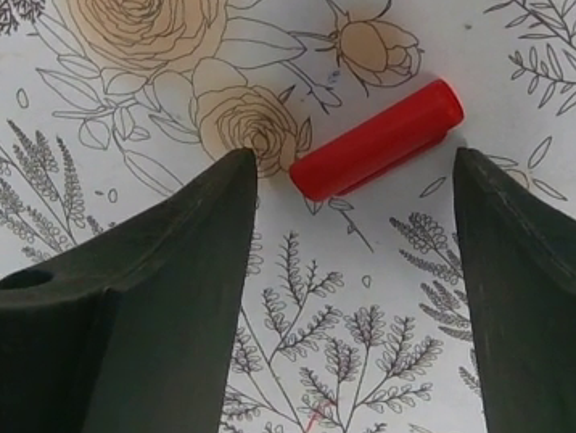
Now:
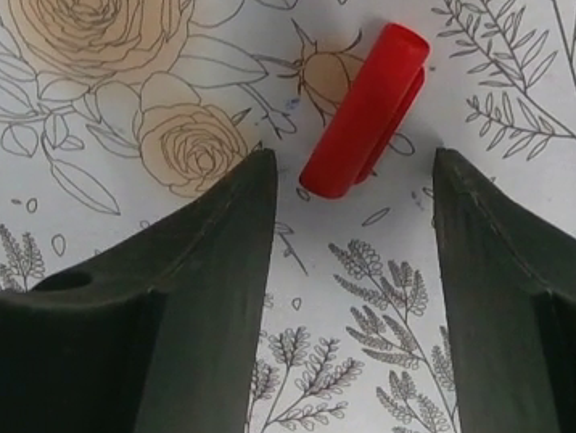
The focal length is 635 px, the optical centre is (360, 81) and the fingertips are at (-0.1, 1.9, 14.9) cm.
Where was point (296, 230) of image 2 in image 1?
[356, 206]
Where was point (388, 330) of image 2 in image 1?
[462, 306]
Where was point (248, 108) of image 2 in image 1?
[292, 85]
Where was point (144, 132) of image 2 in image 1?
[200, 118]
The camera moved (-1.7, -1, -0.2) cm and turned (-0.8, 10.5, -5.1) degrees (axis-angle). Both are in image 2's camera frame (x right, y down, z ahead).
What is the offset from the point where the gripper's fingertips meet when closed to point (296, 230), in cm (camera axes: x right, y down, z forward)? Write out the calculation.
Match in image 1: (356, 206)
Lens distortion: small
Without the rotation = (356, 206) rotated by (0.8, -10.5, 5.1) degrees = (227, 193)
Disparity in x = 227 - 296 = -69 px
Pixels from centre = 227 - 360 = -133 px
Depth = (focal length × move right - pixels from centre × move ahead) / disparity = (635 × (-1.7) - (-133) × (-0.2)) / (-69) = (-1079.5 - 26.6) / (-69) = -1106.1 / (-69) = 16.0 cm
Right of the camera = (x - centre x) × depth / focal length = (296 - 360) × 16.0 / 635 = -1.6 cm
Down from the camera = (y - centre y) × depth / focal length = (230 - 81) × 16.0 / 635 = 3.8 cm
From the fingertips = (right, down, depth) - fingertips = (-1.6, 3.8, 16.0) - (-0.1, 1.9, 14.9) = (-1.5, 1.9, 1.1) cm
Between the fingers? no
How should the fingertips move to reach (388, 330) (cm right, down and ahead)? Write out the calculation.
Match in image 1: (462, 306)
Lens distortion: small
Without the rotation = (462, 306) rotated by (0.8, -10.5, 5.1) degrees = (325, 297)
Disparity in x = 325 - 388 = -63 px
Pixels from centre = 325 - 360 = -35 px
Depth = (focal length × move right - pixels from centre × move ahead) / disparity = (635 × (-1.7) - (-35) × (-0.2)) / (-63) = (-1079.5 - 7) / (-63) = -1086.5 / (-63) = 17.2 cm
Right of the camera = (x - centre x) × depth / focal length = (388 - 360) × 17.2 / 635 = 0.8 cm
Down from the camera = (y - centre y) × depth / focal length = (330 - 81) × 17.2 / 635 = 6.7 cm
From the fingertips = (right, down, depth) - fingertips = (0.8, 6.7, 17.2) - (-0.1, 1.9, 14.9) = (0.9, 4.8, 2.3) cm
Between the fingers? no
